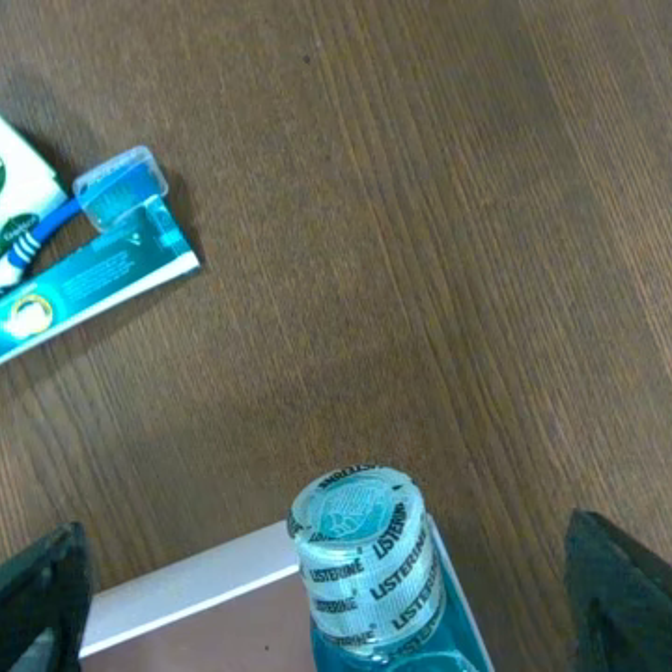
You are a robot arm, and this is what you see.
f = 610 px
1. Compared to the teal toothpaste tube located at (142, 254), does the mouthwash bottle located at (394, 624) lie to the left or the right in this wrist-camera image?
right
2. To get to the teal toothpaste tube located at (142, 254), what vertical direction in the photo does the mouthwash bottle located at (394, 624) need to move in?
up
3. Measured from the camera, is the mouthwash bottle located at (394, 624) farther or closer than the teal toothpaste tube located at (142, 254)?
closer
